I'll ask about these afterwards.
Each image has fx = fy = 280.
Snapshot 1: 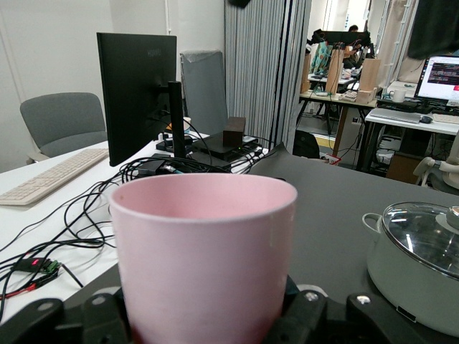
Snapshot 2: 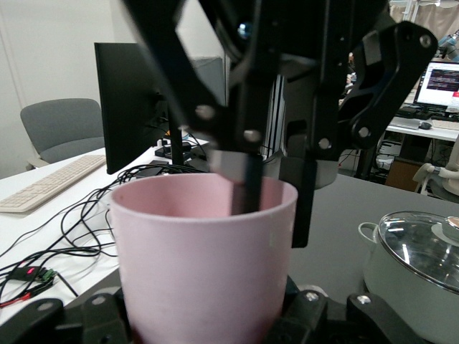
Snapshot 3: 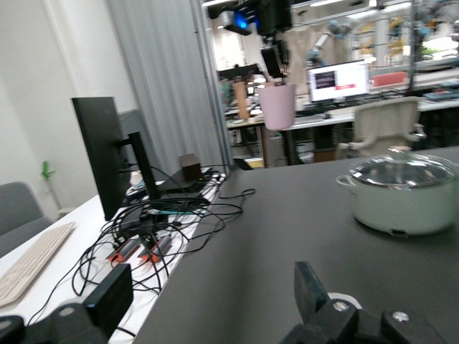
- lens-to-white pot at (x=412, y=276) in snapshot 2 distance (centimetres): 46
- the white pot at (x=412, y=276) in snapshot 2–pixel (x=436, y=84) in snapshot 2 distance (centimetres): 221
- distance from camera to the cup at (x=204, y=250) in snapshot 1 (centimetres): 8
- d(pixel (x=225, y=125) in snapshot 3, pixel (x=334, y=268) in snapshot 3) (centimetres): 89
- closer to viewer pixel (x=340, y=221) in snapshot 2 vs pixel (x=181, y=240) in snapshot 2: pixel (x=181, y=240) in snapshot 2
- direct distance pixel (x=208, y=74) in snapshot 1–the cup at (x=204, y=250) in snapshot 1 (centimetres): 244
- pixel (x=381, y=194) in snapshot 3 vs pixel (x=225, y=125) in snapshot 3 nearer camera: pixel (x=381, y=194) in snapshot 3
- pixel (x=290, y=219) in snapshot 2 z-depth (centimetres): 10
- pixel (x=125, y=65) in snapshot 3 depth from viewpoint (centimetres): 248
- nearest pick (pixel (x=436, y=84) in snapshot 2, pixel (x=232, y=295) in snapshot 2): pixel (x=232, y=295) in snapshot 2
